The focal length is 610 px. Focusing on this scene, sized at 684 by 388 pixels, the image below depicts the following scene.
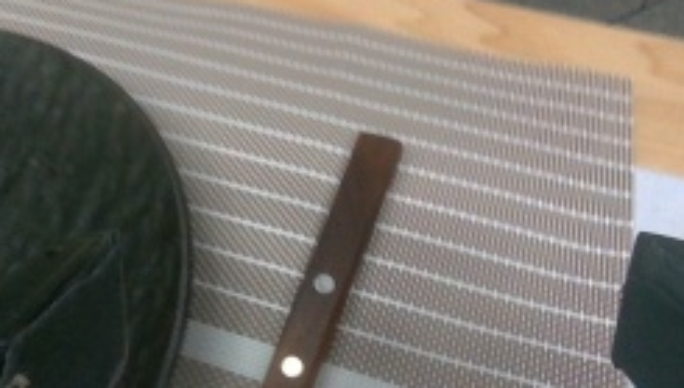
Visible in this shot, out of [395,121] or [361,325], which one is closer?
[361,325]

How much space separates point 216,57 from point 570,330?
166 millimetres

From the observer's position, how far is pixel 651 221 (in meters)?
0.208

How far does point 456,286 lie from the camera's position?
0.191m

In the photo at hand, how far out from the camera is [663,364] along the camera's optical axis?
86mm

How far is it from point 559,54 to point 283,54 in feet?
0.403

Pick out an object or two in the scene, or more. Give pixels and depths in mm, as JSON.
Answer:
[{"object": "fork", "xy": [322, 274], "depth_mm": 182}]

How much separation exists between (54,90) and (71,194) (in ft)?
0.131

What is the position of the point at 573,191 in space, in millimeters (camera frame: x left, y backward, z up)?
(-79, -214, 1)

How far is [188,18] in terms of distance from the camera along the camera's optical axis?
10.50 inches

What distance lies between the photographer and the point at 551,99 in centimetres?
24.2

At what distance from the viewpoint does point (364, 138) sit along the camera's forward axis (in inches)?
8.26

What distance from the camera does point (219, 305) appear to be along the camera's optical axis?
183 millimetres

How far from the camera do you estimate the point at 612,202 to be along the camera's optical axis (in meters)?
0.212

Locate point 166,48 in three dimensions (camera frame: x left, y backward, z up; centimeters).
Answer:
(7.2, -24.8, 5.9)

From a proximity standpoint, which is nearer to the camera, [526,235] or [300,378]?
[300,378]

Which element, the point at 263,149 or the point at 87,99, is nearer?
the point at 87,99

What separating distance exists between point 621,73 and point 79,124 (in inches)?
8.79
